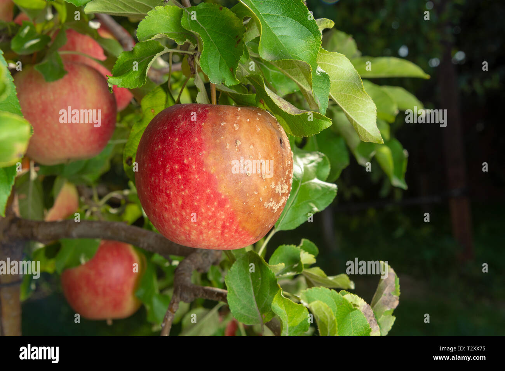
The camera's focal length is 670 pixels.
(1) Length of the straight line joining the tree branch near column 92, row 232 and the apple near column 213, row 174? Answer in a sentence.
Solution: In the real scene, the tree branch near column 92, row 232 and the apple near column 213, row 174 are separated by 17.0 cm, point to point.
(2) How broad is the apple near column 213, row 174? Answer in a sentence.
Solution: A gripper closing on the apple near column 213, row 174 needs an opening of about 7.2 cm.
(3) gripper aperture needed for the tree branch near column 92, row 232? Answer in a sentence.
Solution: The tree branch near column 92, row 232 is roughly 1.0 cm across.
